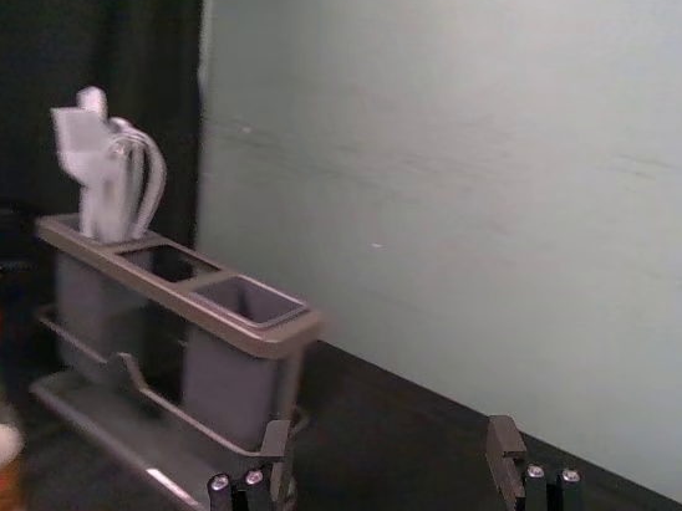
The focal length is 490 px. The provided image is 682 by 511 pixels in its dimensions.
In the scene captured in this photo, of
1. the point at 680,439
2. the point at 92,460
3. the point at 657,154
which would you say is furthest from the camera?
the point at 680,439

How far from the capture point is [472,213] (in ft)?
2.571

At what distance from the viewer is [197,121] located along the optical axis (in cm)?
98.8

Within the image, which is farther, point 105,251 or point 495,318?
point 495,318

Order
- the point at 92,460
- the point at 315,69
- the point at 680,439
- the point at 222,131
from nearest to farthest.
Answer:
the point at 92,460, the point at 680,439, the point at 315,69, the point at 222,131

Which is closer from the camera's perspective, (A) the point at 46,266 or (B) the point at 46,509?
(B) the point at 46,509

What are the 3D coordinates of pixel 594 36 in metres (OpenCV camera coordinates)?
(0.343, -0.297, 0.647)

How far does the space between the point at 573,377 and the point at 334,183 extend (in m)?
0.518

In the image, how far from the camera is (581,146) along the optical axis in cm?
68.3

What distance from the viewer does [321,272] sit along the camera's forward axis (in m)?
0.953

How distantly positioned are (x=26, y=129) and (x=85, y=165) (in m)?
0.614

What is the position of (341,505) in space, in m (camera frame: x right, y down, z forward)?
(0.001, 0.192, 0.376)

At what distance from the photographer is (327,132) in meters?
0.880

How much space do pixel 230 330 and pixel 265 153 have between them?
28.53 inches

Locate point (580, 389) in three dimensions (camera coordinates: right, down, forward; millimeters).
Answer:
(378, 212, 759)

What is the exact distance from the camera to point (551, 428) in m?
0.796

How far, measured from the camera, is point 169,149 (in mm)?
986

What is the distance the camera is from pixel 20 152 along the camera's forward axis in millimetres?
848

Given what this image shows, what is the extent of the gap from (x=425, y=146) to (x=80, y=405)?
0.607 meters

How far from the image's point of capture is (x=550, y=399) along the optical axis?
2.581 ft

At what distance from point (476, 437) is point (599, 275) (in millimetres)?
367

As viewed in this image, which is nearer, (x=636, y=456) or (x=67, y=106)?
(x=636, y=456)

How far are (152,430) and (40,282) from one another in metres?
0.322
